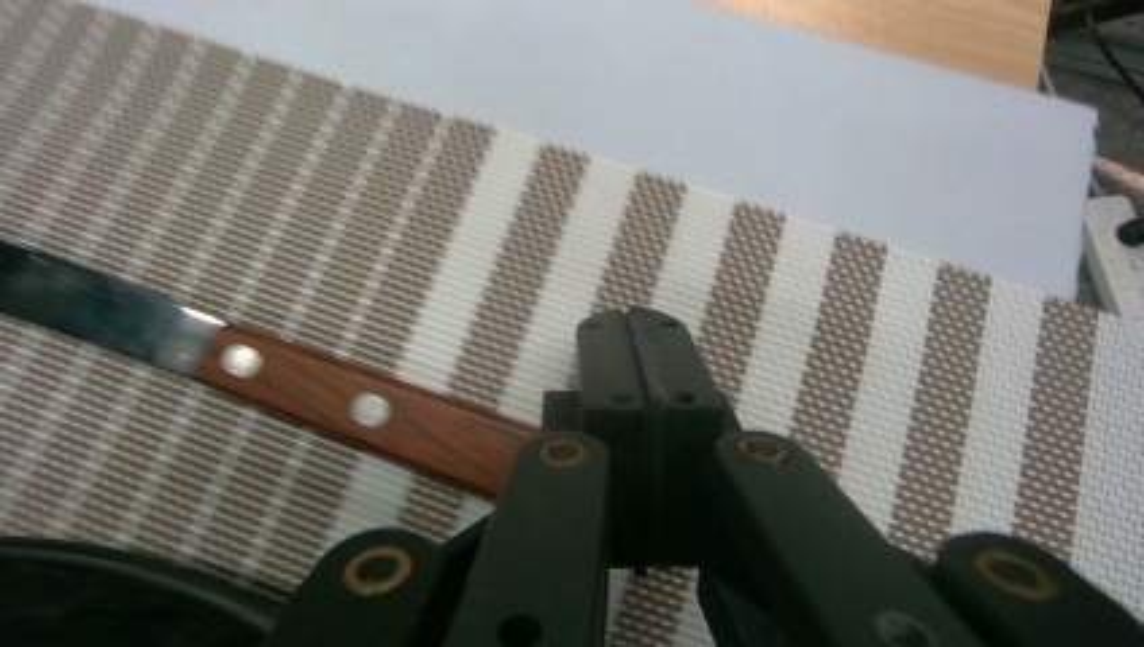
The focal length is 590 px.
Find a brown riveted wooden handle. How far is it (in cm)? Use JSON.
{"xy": [338, 397], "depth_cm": 10.8}
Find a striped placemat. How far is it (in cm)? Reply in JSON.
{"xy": [810, 311], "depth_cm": 12.3}
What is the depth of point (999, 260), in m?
0.127
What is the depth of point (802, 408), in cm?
11.8
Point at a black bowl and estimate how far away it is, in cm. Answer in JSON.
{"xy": [106, 594], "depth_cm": 8.8}
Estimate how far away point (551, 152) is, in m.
0.133
